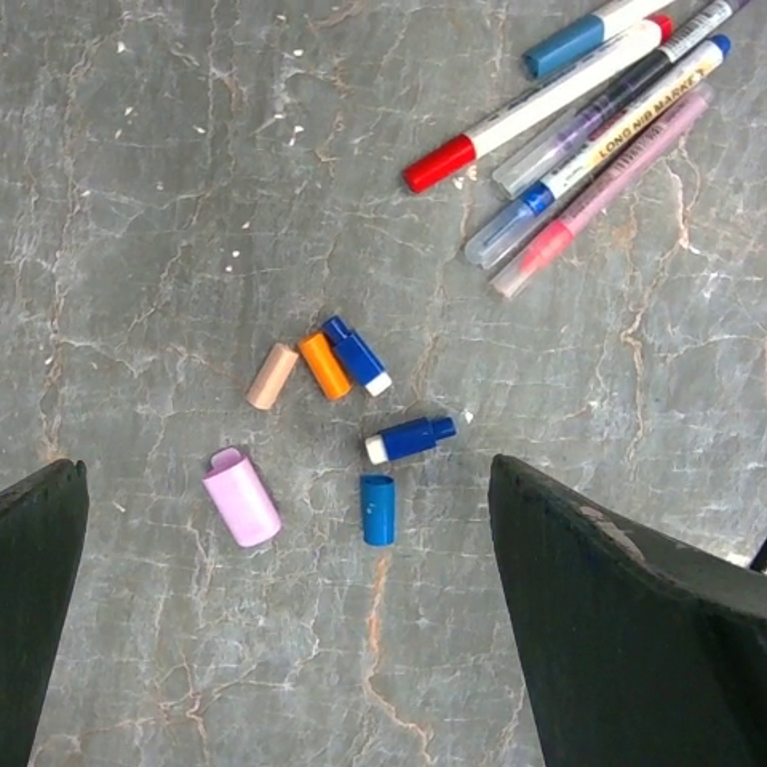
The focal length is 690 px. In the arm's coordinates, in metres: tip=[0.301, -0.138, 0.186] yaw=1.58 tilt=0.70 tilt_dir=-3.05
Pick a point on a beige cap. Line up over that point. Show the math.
Beige cap: at (280, 363)
Where the gripper would land: (313, 360)
Offset right in the picture ≈ -0.016 m
Offset up in the picture ≈ -0.002 m
Picture right, in the arm's axes = (cos(yaw), sin(yaw)) = (cos(1.58), sin(1.58)) = (-0.009, 1.000)
Picture up, in the arm's axes = (-sin(yaw), cos(yaw)) = (-1.000, -0.009)
Move = offset right × picture right + offset up × picture up = -0.016 × (-0.009, 1.000) + (-0.002) × (-1.000, -0.009) = (0.002, -0.016) m
New position = tip + move = (0.301, -0.138) + (0.002, -0.016) = (0.303, -0.154) m
Distance to move = √(0.002² + (-0.016)²) = 0.016 m
Already lined up (within 0.02 m)? 0.016 < 0.02, so yes
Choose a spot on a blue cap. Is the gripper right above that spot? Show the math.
Blue cap: at (374, 483)
Where the gripper would land: (313, 360)
Offset right in the picture ≈ 0.027 m
Offset up in the picture ≈ -0.058 m
Picture right, in the arm's axes = (cos(yaw), sin(yaw)) = (cos(1.58), sin(1.58)) = (-0.009, 1.000)
Picture up, in the arm's axes = (-sin(yaw), cos(yaw)) = (-1.000, -0.009)
Move = offset right × picture right + offset up × picture up = 0.027 × (-0.009, 1.000) + (-0.058) × (-1.000, -0.009) = (0.058, 0.028) m
New position = tip + move = (0.301, -0.138) + (0.058, 0.028) = (0.359, -0.110) m
Distance to move = √(0.058² + 0.028²) = 0.064 m
Lined up (within 0.02 m)? 0.064 ≥ 0.02, so no
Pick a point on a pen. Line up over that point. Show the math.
Pen: at (675, 123)
Where the gripper would land: (313, 360)
Offset right in the picture ≈ 0.152 m
Offset up in the picture ≈ 0.100 m
Picture right, in the arm's axes = (cos(yaw), sin(yaw)) = (cos(1.58), sin(1.58)) = (-0.009, 1.000)
Picture up, in the arm's axes = (-sin(yaw), cos(yaw)) = (-1.000, -0.009)
Move = offset right × picture right + offset up × picture up = 0.152 × (-0.009, 1.000) + 0.100 × (-1.000, -0.009) = (-0.101, 0.151) m
New position = tip + move = (0.301, -0.138) + (-0.101, 0.151) = (0.200, 0.013) m
Distance to move = √((-0.101)² + 0.151²) = 0.182 m
Already lined up (within 0.02 m)? 0.182 ≥ 0.02, so no
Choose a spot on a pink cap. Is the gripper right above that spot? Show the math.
Pink cap: at (234, 486)
Where the gripper would land: (313, 360)
Offset right in the picture ≈ -0.038 m
Offset up in the picture ≈ -0.058 m
Picture right, in the arm's axes = (cos(yaw), sin(yaw)) = (cos(1.58), sin(1.58)) = (-0.009, 1.000)
Picture up, in the arm's axes = (-sin(yaw), cos(yaw)) = (-1.000, -0.009)
Move = offset right × picture right + offset up × picture up = -0.038 × (-0.009, 1.000) + (-0.058) × (-1.000, -0.009) = (0.058, -0.037) m
New position = tip + move = (0.301, -0.138) + (0.058, -0.037) = (0.359, -0.175) m
Distance to move = √(0.058² + (-0.037)²) = 0.069 m
Lined up (within 0.02 m)? 0.069 ≥ 0.02, so no
